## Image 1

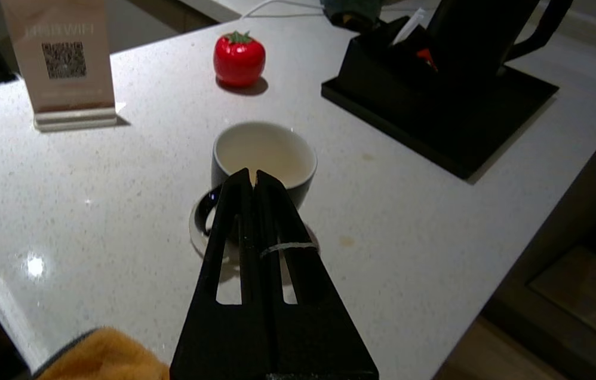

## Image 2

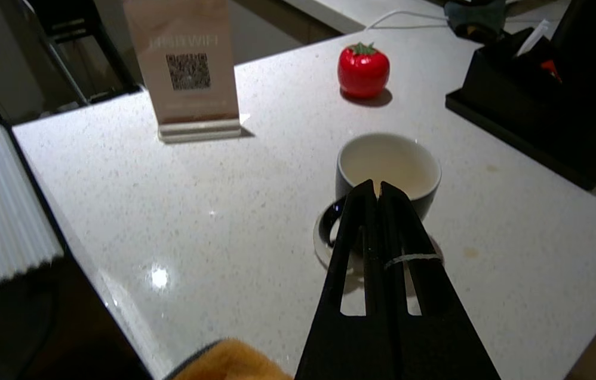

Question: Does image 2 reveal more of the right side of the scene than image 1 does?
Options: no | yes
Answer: no

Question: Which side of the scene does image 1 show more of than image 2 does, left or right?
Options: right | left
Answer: right

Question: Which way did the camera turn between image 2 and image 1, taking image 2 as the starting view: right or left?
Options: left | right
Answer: right

